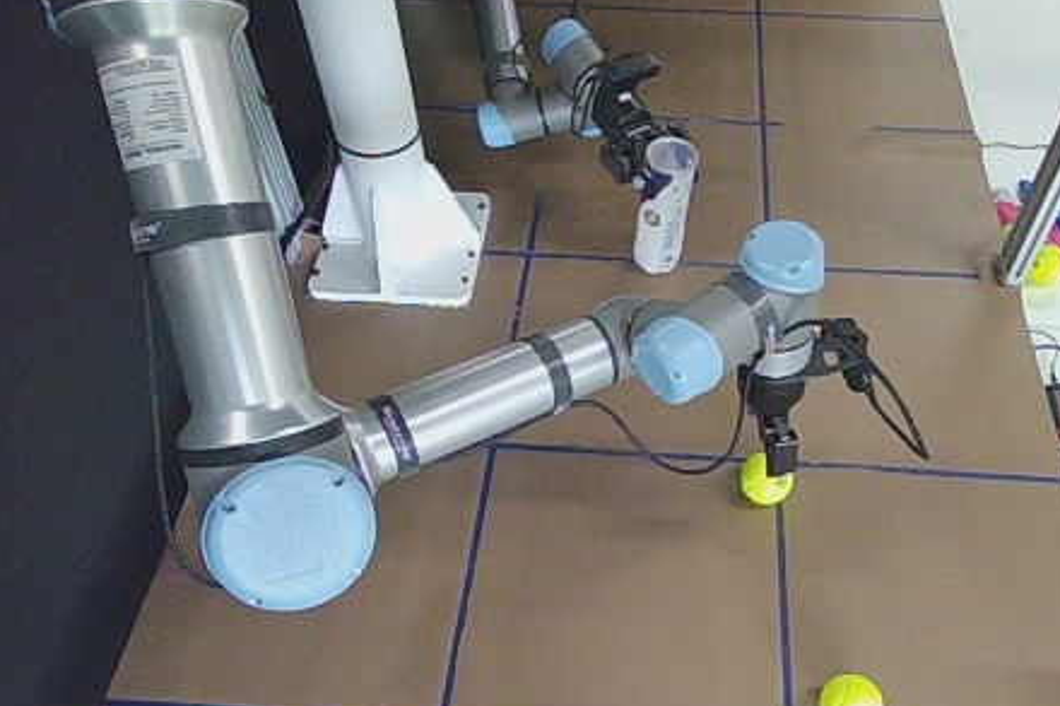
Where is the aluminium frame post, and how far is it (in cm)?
(1053, 184), 128.2 cm
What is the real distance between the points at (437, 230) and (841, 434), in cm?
71.0
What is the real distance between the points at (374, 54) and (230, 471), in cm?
77.6
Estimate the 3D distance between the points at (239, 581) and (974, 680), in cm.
83.6
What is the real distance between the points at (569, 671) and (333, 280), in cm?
76.1
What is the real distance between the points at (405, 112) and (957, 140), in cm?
102.5
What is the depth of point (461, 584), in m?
1.126
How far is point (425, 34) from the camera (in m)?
1.870
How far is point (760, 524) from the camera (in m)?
1.181
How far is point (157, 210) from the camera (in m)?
0.579
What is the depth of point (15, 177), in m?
0.921
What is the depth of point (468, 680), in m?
1.055
